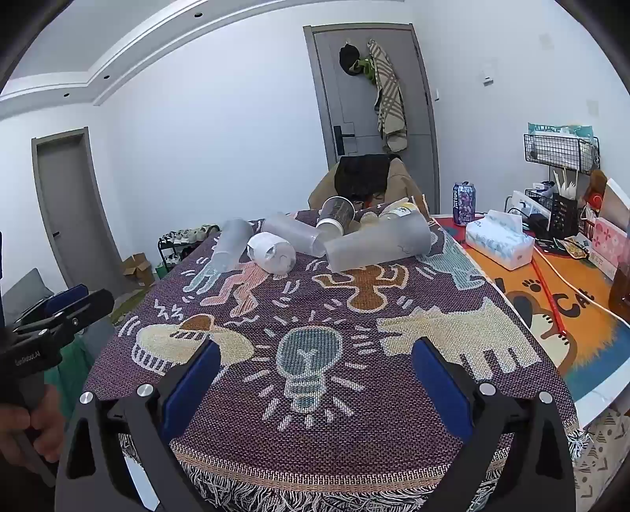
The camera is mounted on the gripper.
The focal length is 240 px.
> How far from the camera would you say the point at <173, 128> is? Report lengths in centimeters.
163.7
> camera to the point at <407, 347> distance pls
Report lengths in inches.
10.1
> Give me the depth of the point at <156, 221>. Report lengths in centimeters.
208.0
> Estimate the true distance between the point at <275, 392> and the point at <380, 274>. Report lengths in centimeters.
26.5
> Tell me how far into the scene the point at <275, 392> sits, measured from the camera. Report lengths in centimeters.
23.3
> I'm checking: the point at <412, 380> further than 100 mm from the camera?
yes
